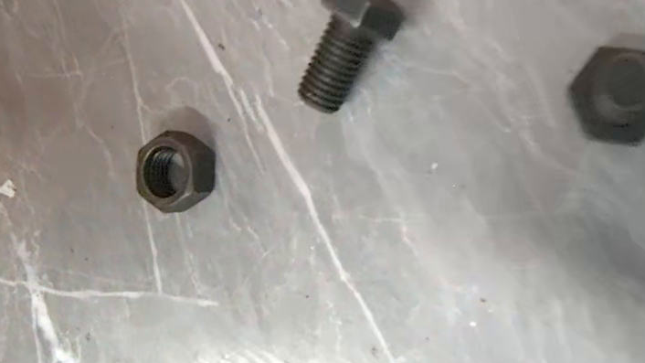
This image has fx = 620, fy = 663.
In a frame centered on the black screw located at (363, 15) with image x pointing right, is the x coordinate of the black nut located at (174, 163) positive or negative?
(A) positive
(B) negative
B
If a push sent the black nut located at (174, 163) sliding away from the black screw located at (363, 15), which direction would it head from the camera's viewpoint, right or left?
(A) right
(B) left
B
A graduated filter darkens the photo progressively toward its bottom edge. Which of the black screw located at (363, 15) or the black nut located at (174, 163) gets darkened more?
(A) the black screw
(B) the black nut
B
